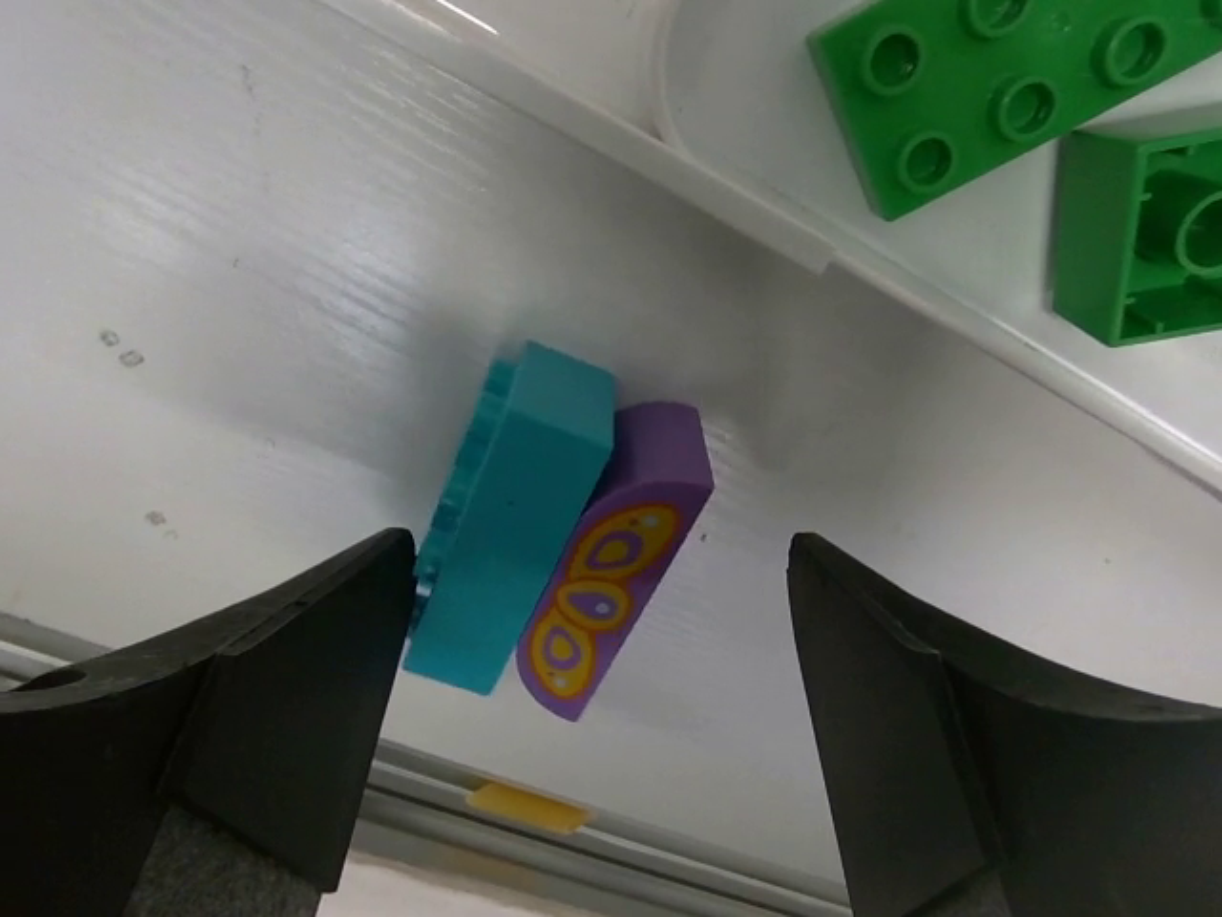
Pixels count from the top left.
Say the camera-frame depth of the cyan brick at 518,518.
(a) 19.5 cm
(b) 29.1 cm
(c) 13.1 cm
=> c
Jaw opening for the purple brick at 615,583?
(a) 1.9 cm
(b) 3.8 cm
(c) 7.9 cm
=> a
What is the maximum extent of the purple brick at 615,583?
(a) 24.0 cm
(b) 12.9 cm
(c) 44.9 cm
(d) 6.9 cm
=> d
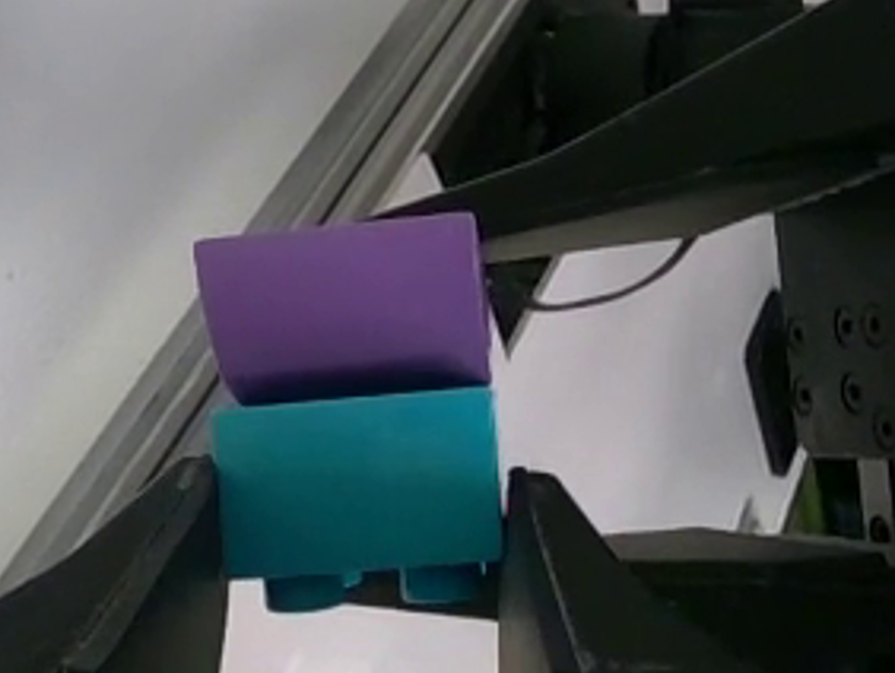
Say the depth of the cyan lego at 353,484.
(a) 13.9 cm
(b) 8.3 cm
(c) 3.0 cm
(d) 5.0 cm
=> a
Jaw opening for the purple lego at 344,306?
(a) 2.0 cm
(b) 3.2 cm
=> a
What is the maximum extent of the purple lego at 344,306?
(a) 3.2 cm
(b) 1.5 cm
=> a
